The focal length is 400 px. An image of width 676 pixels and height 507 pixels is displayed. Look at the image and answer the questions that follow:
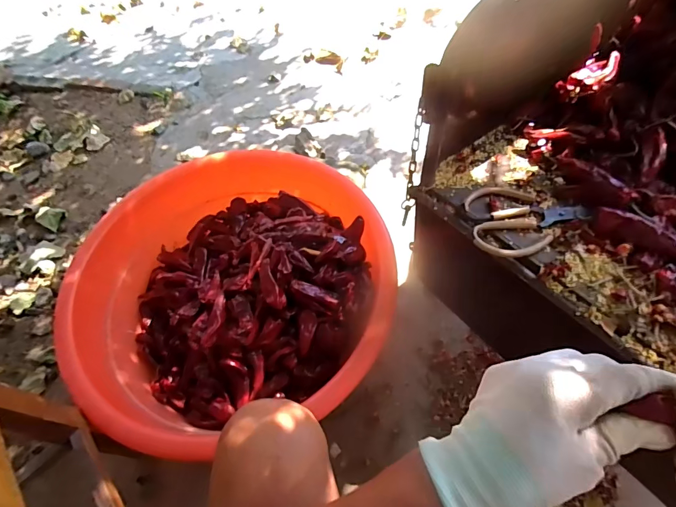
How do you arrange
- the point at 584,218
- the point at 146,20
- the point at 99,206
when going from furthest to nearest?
the point at 146,20 > the point at 99,206 > the point at 584,218

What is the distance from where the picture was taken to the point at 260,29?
166.7cm

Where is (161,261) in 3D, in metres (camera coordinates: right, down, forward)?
(-0.397, 0.017, 0.865)

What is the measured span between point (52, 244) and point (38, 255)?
0.230 ft

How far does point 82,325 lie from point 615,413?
76.7 centimetres

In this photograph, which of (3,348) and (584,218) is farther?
(3,348)

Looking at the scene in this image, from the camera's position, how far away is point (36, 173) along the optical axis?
1.204 meters

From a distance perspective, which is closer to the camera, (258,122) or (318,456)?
(318,456)

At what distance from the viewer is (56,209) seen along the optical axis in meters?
1.118

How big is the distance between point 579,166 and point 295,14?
1577mm

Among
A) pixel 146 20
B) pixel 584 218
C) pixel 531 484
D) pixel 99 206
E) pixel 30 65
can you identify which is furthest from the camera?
pixel 146 20

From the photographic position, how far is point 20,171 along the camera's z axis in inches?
47.32

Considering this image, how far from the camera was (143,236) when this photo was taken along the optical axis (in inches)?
32.49

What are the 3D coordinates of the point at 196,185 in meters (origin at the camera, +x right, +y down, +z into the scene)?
(-0.315, -0.149, 0.855)

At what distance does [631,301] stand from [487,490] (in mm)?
313

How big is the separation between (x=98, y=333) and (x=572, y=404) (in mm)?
759

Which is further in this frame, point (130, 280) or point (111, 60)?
point (111, 60)

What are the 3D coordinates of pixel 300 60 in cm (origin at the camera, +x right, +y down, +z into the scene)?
(-15.0, -74.7, 152.8)

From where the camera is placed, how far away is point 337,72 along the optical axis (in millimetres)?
1463

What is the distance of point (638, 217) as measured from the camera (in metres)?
0.472

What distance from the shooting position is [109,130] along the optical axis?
1.289 metres

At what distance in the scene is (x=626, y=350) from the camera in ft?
1.394

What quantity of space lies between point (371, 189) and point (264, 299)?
55.7 centimetres
